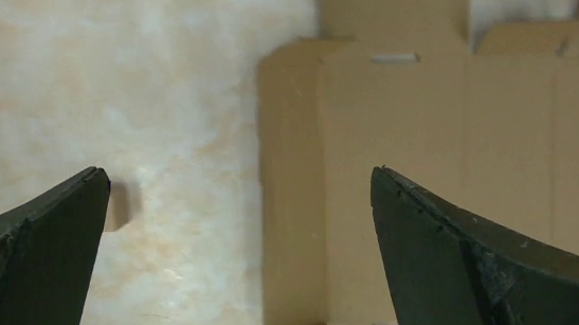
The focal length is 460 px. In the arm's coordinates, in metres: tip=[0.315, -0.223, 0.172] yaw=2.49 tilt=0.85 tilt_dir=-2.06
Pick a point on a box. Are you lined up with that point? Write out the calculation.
Box: at (527, 125)
Spot straight below the gripper: (276, 145)
Offset right in the picture ≈ 0.154 m
Offset up in the picture ≈ 0.014 m
Picture right, in the arm's axes = (cos(yaw), sin(yaw)) = (cos(2.49), sin(2.49)) = (-0.795, 0.606)
Picture up, in the arm's axes = (-sin(yaw), cos(yaw)) = (-0.606, -0.795)
Move = offset right · picture right + offset up · picture up = 0.154 · (-0.795, 0.606) + 0.014 · (-0.606, -0.795) = (-0.131, 0.082) m
Target = tip + move = (0.315, -0.223) + (-0.131, 0.082) = (0.184, -0.141) m
Distance to move = √((-0.131)² + 0.082²) = 0.155 m
Lined up (within 0.02 m)? 0.155 ≥ 0.02, so no
